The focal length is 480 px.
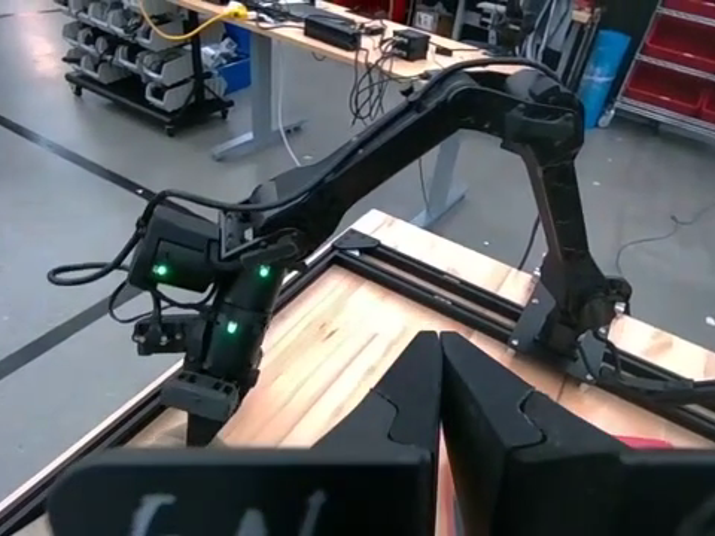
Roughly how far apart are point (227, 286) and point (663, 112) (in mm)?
4686

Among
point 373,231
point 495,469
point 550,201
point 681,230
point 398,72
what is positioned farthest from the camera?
point 681,230

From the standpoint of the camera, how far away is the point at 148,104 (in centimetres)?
302.0

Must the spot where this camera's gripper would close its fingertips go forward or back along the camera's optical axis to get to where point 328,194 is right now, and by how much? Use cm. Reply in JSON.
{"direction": "forward", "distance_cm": 31.8}

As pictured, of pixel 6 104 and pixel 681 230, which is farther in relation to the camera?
pixel 6 104

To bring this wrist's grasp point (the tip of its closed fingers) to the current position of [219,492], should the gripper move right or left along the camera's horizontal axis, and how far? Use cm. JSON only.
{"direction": "left", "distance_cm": 2.9}

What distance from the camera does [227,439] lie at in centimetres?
53.9

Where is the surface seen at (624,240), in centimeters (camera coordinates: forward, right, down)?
(265.2, 154.0, -16.0)

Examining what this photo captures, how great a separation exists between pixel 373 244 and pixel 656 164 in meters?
3.640

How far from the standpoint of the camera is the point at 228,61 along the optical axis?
348.6 centimetres

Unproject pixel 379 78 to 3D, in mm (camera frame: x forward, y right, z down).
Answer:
(1963, 90, -772)

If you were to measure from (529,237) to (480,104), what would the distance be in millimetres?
2261

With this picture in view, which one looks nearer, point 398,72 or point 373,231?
point 373,231

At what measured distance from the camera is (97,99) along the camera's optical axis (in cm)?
338.8

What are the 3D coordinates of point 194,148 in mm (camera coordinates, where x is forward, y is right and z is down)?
(2989, -975, -722)

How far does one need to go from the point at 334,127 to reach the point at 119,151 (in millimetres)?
1352

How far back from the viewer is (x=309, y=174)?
1.438 feet

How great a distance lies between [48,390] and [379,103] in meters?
1.587

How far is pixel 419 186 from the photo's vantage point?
276.6 cm

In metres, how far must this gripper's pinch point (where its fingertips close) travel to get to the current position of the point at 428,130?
0.333

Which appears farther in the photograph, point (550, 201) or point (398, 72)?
point (398, 72)

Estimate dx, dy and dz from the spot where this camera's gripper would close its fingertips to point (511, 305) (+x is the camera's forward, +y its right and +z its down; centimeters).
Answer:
(62.0, 21.9, 3.9)

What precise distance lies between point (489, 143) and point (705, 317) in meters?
1.838

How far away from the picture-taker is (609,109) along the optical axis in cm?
412.7

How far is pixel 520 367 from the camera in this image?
65.4cm

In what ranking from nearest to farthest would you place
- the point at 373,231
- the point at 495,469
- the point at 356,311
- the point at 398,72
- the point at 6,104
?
the point at 495,469 → the point at 356,311 → the point at 373,231 → the point at 398,72 → the point at 6,104

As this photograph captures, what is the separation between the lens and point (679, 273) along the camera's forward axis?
8.010 ft
